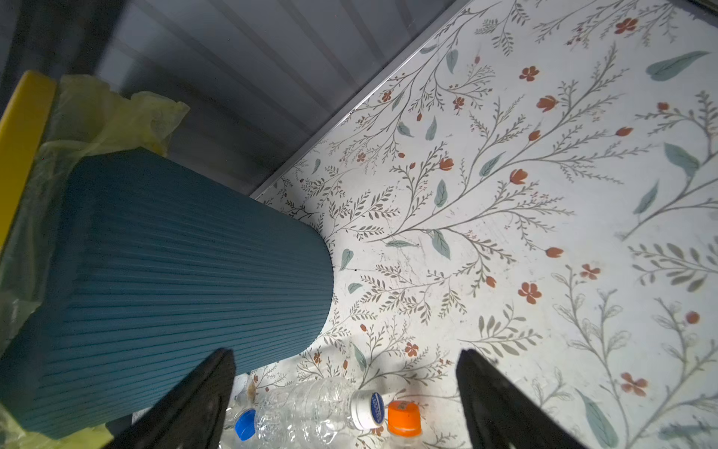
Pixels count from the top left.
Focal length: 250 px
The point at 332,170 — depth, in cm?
Roughly 40.8 centimetres from the viewpoint.
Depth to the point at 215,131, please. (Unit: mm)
The camera is 421 millimetres from the point at 215,131.
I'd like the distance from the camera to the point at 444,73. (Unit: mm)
Depth: 327 millimetres.
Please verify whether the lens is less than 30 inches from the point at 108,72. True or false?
True
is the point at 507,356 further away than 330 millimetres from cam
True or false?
False
